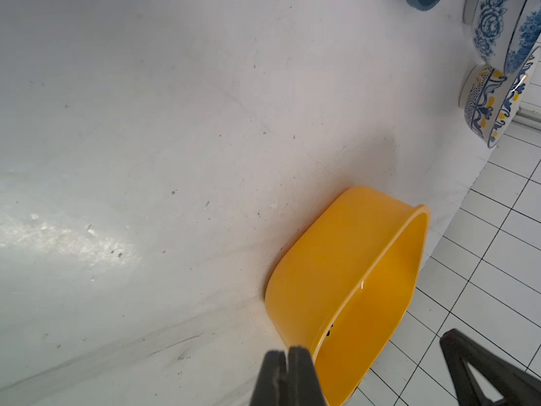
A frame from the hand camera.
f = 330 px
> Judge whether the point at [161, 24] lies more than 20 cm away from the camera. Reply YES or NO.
NO
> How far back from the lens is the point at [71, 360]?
17.4 cm
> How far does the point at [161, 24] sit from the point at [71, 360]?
16.0 cm
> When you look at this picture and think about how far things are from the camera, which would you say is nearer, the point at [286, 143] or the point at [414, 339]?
The point at [286, 143]
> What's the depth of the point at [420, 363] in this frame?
76.8 cm
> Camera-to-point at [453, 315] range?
75.9 cm
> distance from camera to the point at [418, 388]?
75.9 cm
